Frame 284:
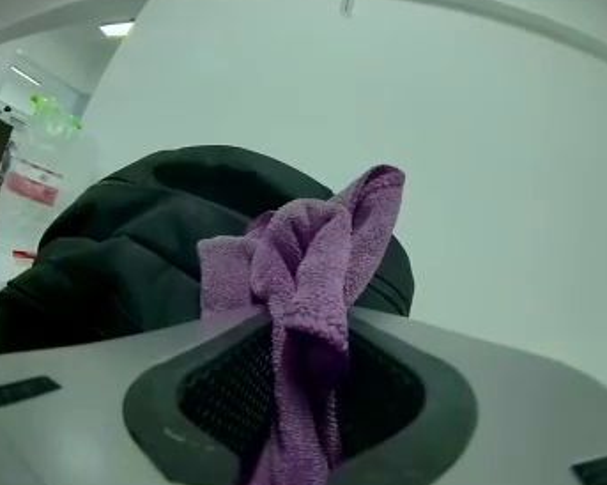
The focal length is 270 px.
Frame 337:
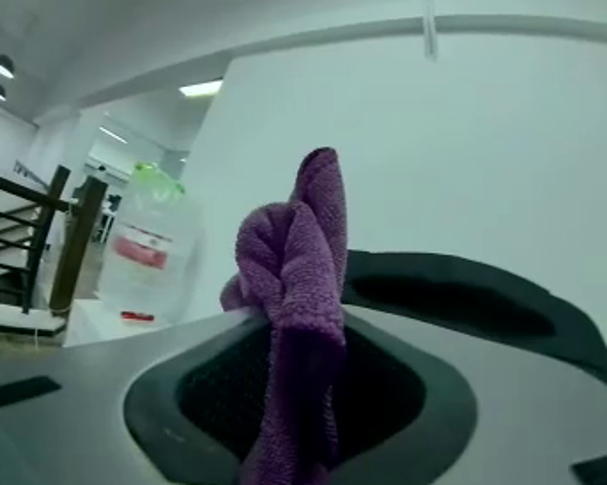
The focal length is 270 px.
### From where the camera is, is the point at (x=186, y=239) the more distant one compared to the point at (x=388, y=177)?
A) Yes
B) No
A

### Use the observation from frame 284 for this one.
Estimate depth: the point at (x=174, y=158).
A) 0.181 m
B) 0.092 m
A

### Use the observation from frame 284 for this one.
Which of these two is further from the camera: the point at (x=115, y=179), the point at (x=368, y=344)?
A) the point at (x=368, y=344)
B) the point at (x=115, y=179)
B

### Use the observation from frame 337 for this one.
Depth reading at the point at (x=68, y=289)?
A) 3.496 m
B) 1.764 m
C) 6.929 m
B

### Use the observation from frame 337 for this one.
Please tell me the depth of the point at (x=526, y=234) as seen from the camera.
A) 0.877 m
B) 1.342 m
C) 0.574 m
C

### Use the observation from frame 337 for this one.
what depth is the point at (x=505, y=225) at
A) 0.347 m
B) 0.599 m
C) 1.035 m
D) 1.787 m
B

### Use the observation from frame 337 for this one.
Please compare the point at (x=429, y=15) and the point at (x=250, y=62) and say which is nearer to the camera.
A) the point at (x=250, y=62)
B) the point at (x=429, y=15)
B

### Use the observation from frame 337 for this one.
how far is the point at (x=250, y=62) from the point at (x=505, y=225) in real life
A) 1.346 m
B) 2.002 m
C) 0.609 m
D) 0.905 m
A

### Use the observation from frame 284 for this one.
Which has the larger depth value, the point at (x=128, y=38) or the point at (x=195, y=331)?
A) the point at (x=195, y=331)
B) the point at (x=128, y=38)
B

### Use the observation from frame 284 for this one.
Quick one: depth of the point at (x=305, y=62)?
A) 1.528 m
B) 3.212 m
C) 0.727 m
C

